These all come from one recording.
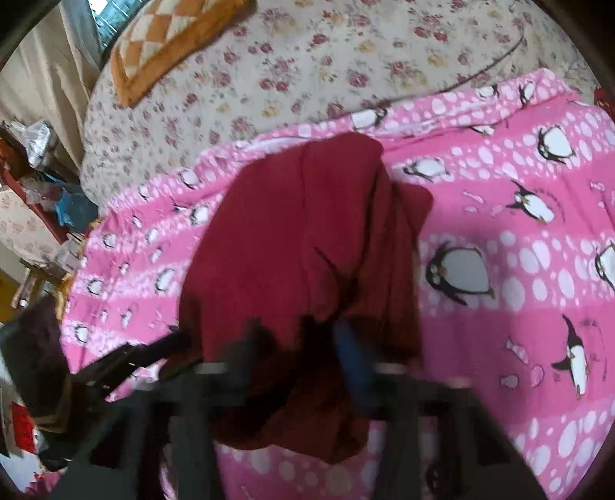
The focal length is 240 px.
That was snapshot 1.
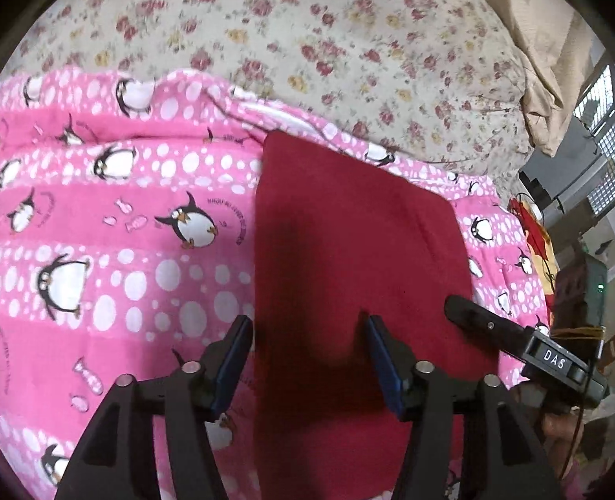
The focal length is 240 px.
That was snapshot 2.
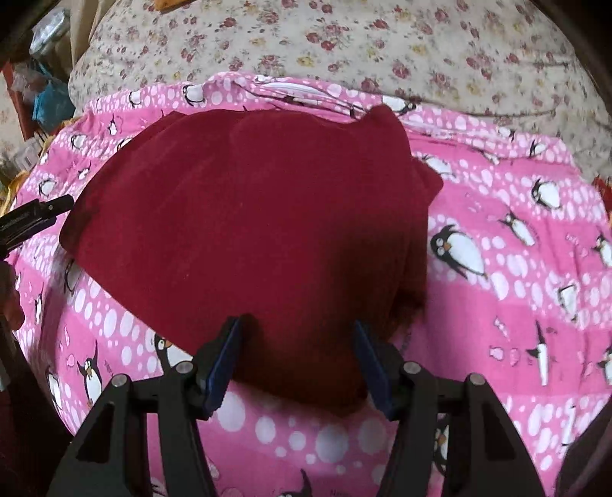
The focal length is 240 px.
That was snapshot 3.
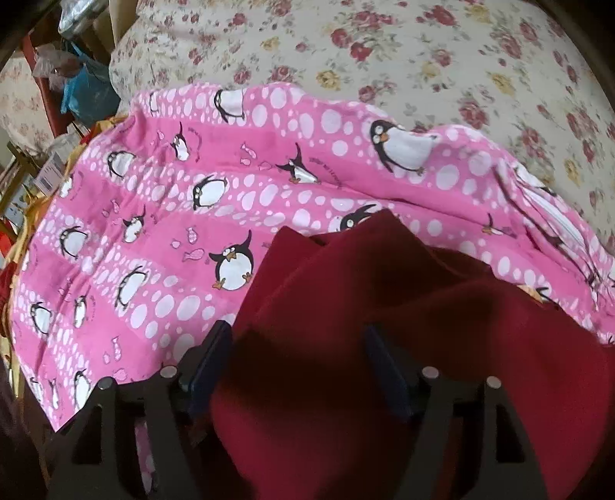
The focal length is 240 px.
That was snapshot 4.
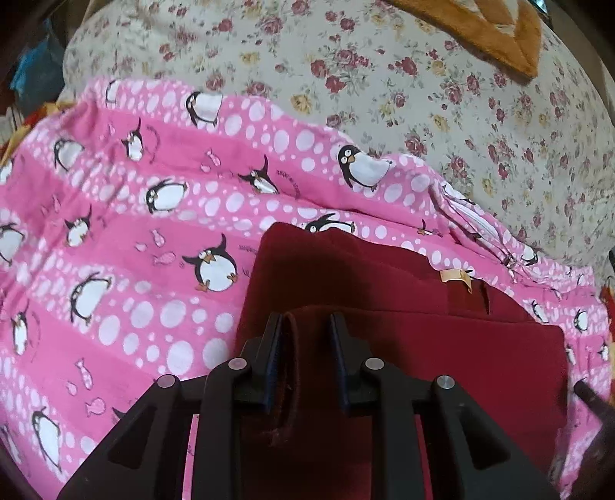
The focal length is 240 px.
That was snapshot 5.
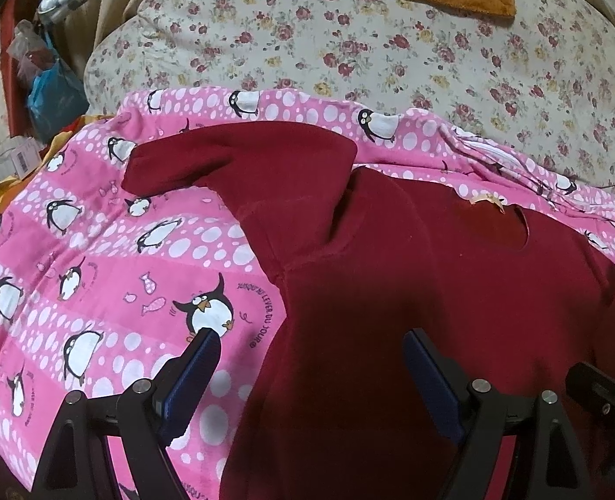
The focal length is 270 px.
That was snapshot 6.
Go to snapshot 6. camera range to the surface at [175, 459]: 9.6 centimetres
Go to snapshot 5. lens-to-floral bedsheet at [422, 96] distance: 21.3 centimetres
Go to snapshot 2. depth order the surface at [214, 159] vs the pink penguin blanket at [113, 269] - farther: the surface at [214, 159]
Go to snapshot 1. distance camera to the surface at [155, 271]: 36.1 centimetres
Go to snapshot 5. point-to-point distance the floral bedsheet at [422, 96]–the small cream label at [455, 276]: 21.9 centimetres
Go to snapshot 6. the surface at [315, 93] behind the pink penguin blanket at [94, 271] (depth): 12.0 centimetres
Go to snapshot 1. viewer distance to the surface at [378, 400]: 6.5 centimetres
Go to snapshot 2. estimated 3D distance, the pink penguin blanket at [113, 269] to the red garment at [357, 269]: 16.3 centimetres
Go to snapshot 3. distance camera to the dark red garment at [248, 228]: 14.6 centimetres
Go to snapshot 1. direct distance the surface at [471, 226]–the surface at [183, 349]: 26.5 centimetres
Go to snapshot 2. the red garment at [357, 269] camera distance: 14.6 centimetres
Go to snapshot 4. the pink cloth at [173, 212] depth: 25.9 centimetres
